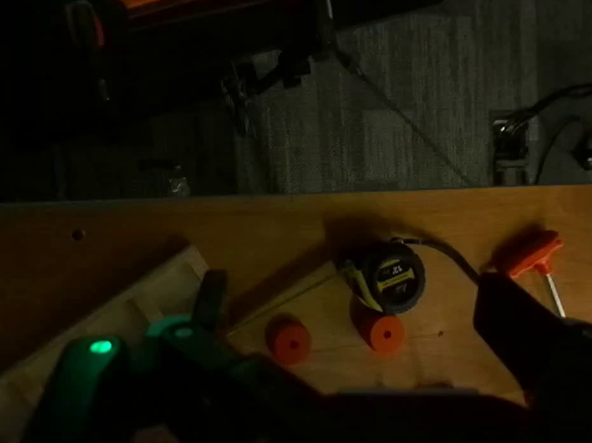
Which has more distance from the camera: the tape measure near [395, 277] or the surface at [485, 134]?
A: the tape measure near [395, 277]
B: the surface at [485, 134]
B
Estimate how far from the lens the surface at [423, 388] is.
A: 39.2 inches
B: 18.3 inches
B
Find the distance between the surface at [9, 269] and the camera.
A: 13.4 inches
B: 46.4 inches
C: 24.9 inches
A
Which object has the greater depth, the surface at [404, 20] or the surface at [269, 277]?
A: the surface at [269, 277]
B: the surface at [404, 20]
B
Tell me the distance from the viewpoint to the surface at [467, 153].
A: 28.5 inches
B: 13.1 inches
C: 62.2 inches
C
